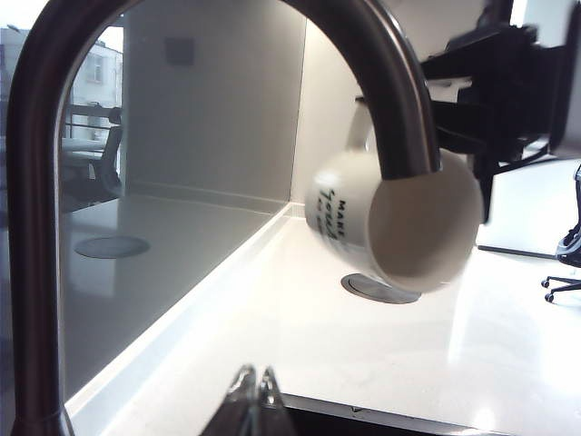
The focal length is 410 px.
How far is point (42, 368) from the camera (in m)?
0.220
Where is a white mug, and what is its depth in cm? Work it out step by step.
Location: (406, 232)
Endpoints: (324, 166), (471, 248)
Apparent size = √((471 − 324)² + (248 − 166)²) = 168 px
True size ≈ 11.0 cm
Depth = focal length × true size ÷ apparent size = 410 × 11.0 ÷ 168 = 26.8 cm
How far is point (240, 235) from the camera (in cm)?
88.2
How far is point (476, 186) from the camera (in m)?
0.258
